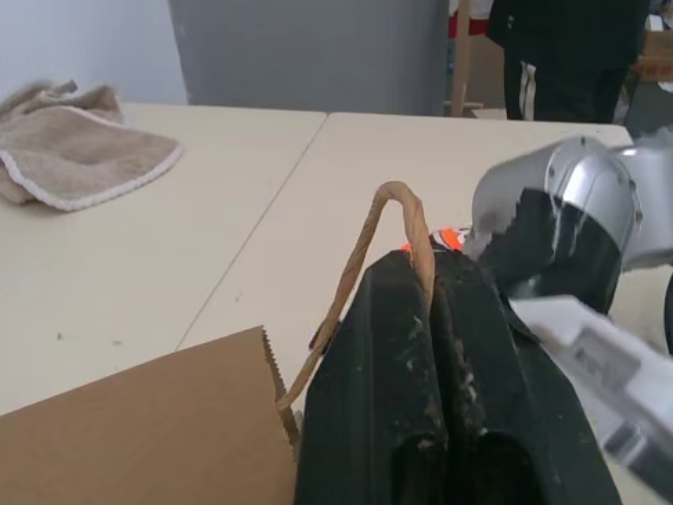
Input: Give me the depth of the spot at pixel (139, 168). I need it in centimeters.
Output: 59.7
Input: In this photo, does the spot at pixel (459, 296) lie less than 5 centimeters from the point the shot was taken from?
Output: Nope.
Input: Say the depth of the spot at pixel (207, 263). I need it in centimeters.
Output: 46.3
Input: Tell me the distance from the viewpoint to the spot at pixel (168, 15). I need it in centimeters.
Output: 93.7
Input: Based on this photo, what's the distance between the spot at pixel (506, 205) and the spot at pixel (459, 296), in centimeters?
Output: 15.8
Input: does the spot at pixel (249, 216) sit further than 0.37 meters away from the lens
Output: Yep.
